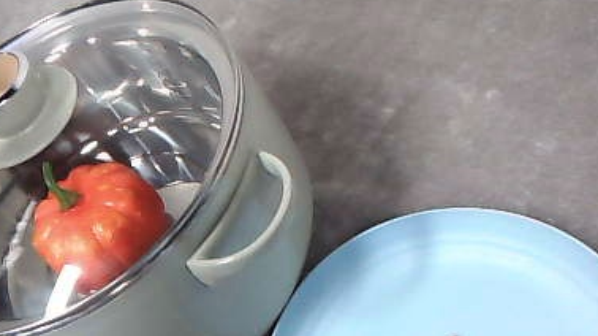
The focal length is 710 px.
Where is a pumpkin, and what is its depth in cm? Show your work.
Location: (98, 217)
Endpoints: (45, 258), (133, 169)
Apparent span = √((133 − 45)² + (258 − 169)²) = 125 px
True span ≈ 7.4 cm
Distance = focal length × true span / apparent span = 710 × 7.4 / 125 = 42.0 cm
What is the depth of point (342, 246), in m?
0.43
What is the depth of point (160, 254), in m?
0.34
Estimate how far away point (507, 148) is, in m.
0.45
